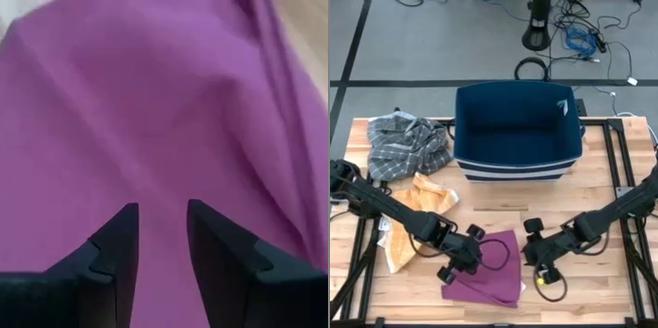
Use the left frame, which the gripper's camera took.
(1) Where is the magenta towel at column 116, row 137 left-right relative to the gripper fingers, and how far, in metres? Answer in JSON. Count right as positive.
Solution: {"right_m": -0.024}
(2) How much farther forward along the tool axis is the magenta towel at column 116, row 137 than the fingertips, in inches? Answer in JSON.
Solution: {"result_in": 3.3}
